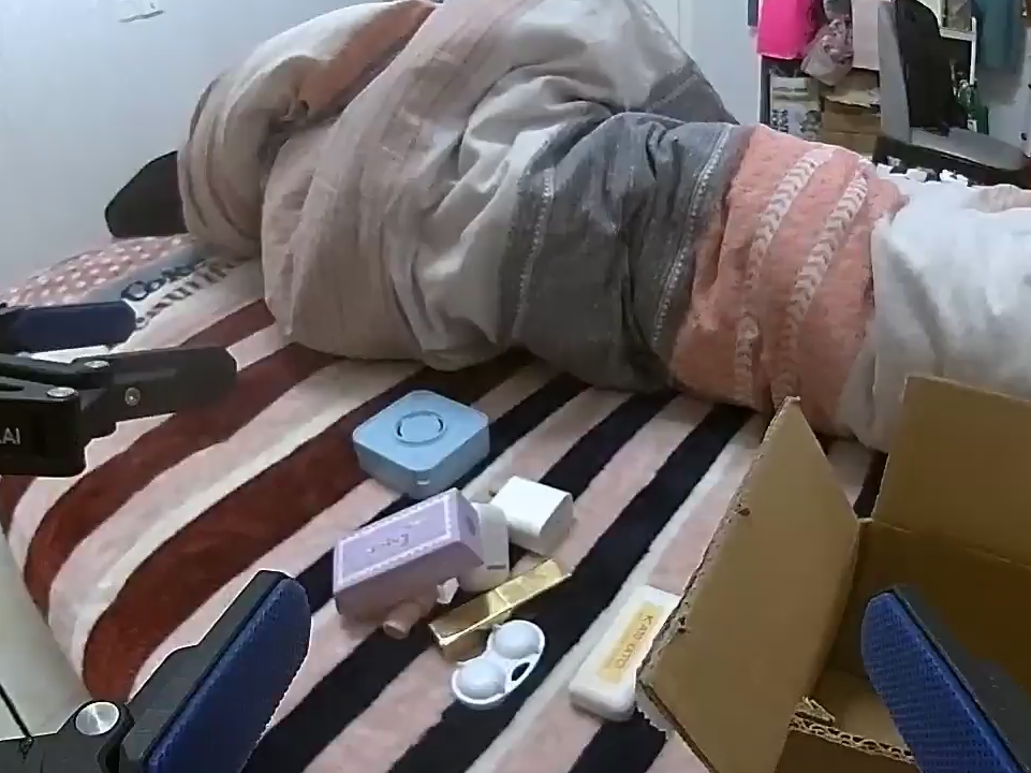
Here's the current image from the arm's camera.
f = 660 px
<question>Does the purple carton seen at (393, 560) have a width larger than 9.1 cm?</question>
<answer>no</answer>
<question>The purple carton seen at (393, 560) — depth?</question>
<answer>335 mm, roughly.</answer>
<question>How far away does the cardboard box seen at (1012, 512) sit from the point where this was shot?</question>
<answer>Around 235 mm.</answer>
